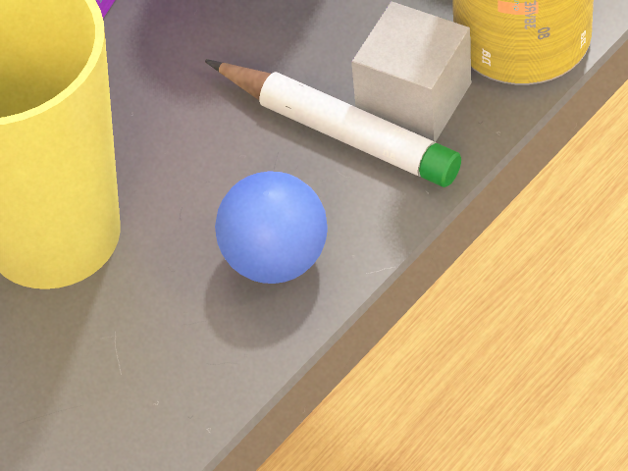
Question: Work out how far the block at (413, 70) is from the marker at (346, 123). Report lengths in cm. Digits only.
Answer: 3.3

Question: What's the depth to the ball at (271, 227)? Report lengths in cm. Digits only.
Answer: 73.0

Question: Guess how far the marker at (346, 123) is from the lens. Report lengths in cm. Digits only.
Answer: 78.4

Question: Please compute the straight-line distance between the ball at (271, 227) and pixel (149, 286). Report lengths in cm. Digits only.
Answer: 6.0

Question: Is the block at (413, 70) out past 200 centimetres from the camera?
Answer: No

Question: How far back from the lens is pixel (149, 286)? Report lengths in cm. Digits only.
Answer: 76.3

